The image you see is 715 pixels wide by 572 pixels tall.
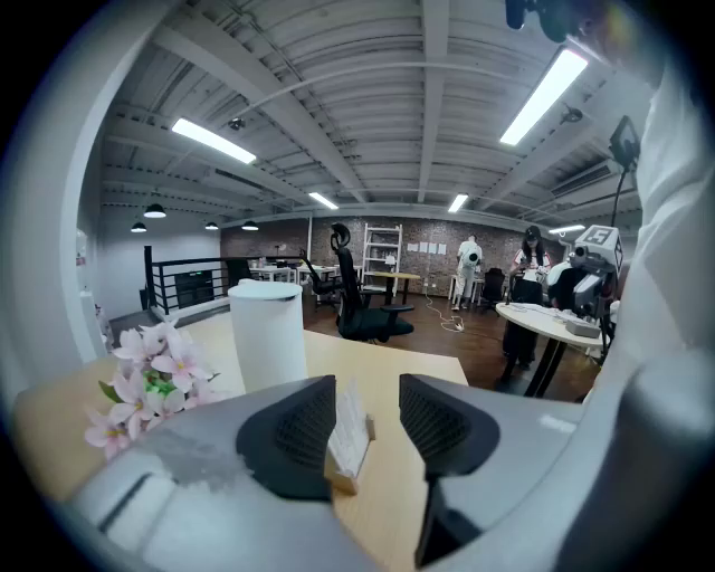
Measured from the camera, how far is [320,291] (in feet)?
9.63

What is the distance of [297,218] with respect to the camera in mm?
4816

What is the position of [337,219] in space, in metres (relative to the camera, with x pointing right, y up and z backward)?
(-0.712, 2.128, -4.902)

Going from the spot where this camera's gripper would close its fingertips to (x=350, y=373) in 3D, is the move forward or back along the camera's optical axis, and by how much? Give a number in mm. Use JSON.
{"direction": "forward", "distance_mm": 286}

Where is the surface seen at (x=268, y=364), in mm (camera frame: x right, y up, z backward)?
(-145, -119, -232)

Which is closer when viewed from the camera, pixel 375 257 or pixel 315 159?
pixel 315 159

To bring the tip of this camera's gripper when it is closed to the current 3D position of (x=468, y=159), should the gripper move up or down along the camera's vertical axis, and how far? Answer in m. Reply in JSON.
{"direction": "up", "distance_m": 2.221}

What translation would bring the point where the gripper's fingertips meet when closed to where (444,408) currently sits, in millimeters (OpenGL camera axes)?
(35, -8, 38)

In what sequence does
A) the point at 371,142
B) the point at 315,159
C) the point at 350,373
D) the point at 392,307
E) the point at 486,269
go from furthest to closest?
the point at 486,269, the point at 315,159, the point at 371,142, the point at 392,307, the point at 350,373

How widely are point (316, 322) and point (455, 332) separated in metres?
2.17

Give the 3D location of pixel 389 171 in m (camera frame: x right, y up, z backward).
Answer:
(0.581, 2.448, -3.066)

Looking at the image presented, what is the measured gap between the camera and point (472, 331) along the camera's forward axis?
2.44 metres

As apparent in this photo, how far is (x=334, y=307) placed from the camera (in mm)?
3234

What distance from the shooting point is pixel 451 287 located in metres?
4.35

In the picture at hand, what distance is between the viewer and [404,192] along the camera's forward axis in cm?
394.1

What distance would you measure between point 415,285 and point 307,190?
4113 millimetres

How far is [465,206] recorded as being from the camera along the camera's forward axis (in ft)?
12.74

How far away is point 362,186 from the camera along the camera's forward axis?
380.3cm

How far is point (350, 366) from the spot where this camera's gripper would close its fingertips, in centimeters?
35.1

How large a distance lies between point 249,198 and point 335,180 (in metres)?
2.75

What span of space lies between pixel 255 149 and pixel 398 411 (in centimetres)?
382.4

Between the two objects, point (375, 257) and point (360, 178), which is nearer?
point (360, 178)

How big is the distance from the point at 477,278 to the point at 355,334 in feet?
14.05

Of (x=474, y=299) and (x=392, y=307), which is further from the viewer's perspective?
(x=474, y=299)

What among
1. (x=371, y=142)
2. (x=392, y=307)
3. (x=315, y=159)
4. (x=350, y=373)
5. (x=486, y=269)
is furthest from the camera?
(x=486, y=269)

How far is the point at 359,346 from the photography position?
527 mm

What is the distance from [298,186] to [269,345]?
488.7cm
